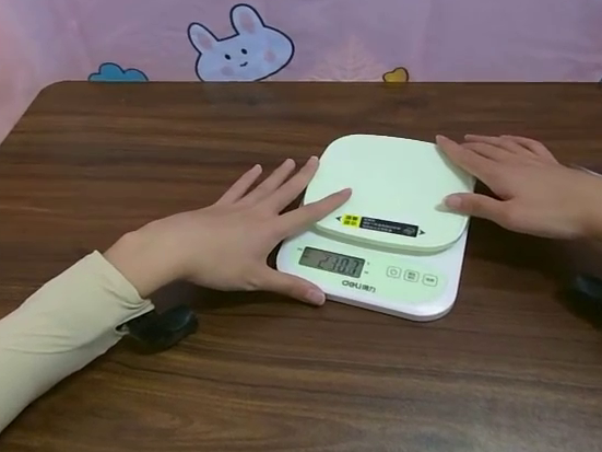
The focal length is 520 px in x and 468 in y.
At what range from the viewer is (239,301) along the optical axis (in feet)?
1.437

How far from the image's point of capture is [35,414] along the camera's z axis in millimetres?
382

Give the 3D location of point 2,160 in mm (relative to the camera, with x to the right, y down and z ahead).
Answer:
(-343, -84, 580)

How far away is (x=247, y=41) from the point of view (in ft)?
2.007

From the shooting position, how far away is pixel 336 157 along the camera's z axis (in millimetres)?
503

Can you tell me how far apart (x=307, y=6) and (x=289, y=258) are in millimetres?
320

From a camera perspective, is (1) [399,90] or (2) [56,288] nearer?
(2) [56,288]

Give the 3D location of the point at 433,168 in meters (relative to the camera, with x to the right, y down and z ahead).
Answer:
(0.121, -0.059, 0.489)

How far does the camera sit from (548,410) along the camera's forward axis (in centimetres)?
37.8

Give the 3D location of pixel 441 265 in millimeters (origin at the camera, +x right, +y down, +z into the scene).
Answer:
(114, 35, 440)

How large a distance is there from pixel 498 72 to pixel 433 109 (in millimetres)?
94

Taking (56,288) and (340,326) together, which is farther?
(340,326)

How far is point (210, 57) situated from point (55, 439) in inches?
19.07

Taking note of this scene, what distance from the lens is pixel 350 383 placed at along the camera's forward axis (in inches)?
15.41

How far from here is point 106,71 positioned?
672 mm

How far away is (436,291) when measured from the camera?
1.403 ft

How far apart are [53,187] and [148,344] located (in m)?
0.260

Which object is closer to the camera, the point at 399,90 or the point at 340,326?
the point at 340,326

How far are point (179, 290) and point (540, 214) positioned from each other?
0.919 ft

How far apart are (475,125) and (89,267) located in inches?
17.30

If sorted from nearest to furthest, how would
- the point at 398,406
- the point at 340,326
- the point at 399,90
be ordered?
the point at 398,406 < the point at 340,326 < the point at 399,90

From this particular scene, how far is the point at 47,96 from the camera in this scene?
66.4 cm

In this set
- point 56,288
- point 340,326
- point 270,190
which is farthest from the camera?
point 270,190
